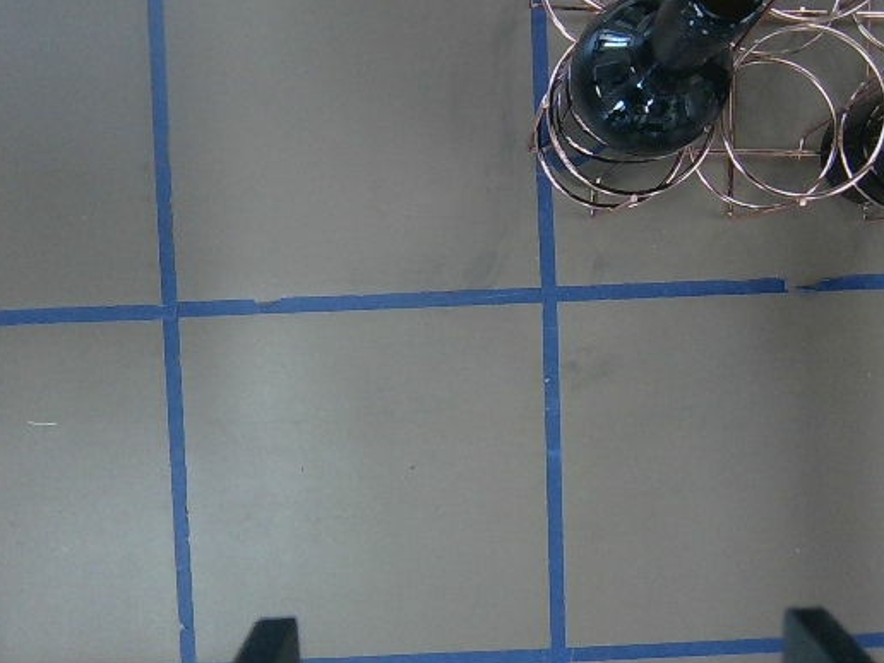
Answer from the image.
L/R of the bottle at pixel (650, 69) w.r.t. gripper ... right
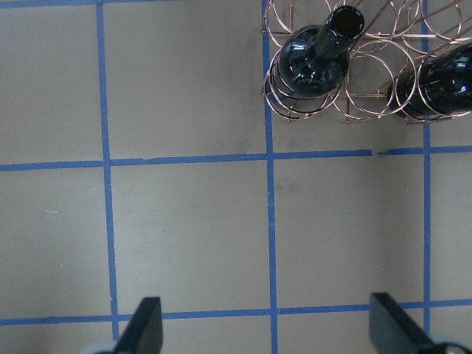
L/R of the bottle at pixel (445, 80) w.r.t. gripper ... right
